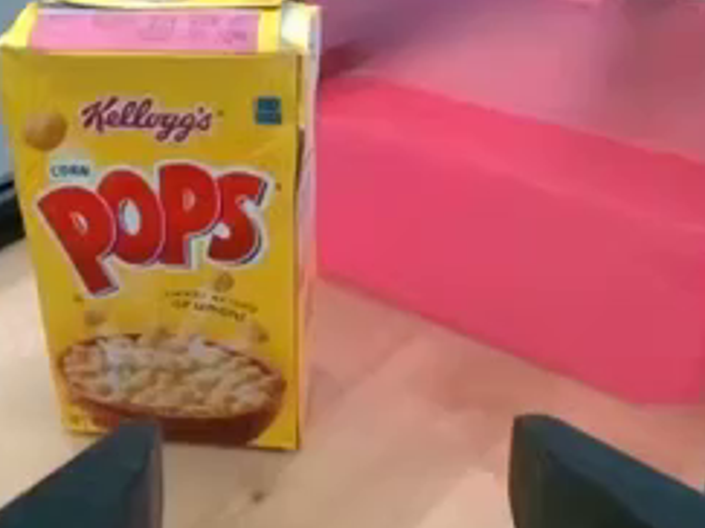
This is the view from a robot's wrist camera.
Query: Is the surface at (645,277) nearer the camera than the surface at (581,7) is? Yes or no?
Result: yes
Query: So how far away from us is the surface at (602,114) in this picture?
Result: about 17.5 inches
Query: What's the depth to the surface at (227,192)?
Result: about 9.2 inches
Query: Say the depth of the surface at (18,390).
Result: about 11.9 inches
